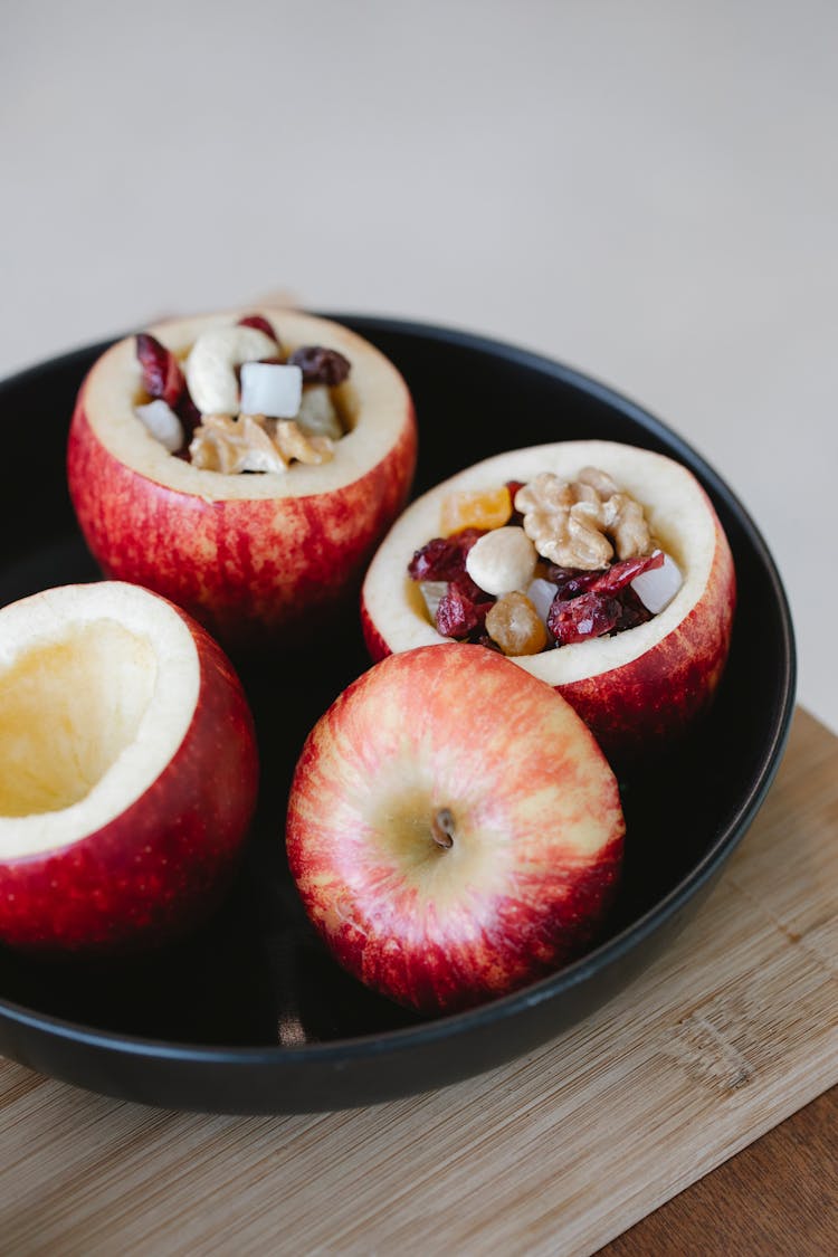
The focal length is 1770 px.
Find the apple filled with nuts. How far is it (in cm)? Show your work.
Position in the image: (571, 582)
Opposite edges: (390, 532), (729, 627)
Size in pixels = √((729 − 390)² + (627 − 532)²) = 352 px
Real size ≈ 7.2 cm
Distance from the camera = focal length × real size ÷ size in pixels = 1770 × 7.2 ÷ 352 = 36.2 cm
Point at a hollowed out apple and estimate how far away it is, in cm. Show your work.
Position in the image: (601, 667)
Opposite edges: (390, 534), (729, 640)
Size in pixels = √((729 − 390)² + (640 − 534)²) = 355 px
Real size ≈ 7.2 cm
Distance from the camera = focal length × real size ÷ size in pixels = 1770 × 7.2 ÷ 355 = 35.9 cm
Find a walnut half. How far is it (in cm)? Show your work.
Position in the image: (254, 444)
Opposite edges: (190, 444), (333, 446)
Size in pixels = √((333 − 190)² + (446 − 444)²) = 143 px
Real size ≈ 3.1 cm
Distance from the camera = focal length × real size ÷ size in pixels = 1770 × 3.1 ÷ 143 = 38.4 cm
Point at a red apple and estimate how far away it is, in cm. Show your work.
Position in the image: (453, 827)
Opposite edges: (435, 649), (467, 1003)
Size in pixels = √((467 − 435)² + (1003 − 649)²) = 355 px
Real size ≈ 6.5 cm
Distance from the camera = focal length × real size ÷ size in pixels = 1770 × 6.5 ÷ 355 = 32.4 cm
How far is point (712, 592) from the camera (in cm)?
35.6
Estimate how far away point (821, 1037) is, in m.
0.337
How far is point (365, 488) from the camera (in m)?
0.387
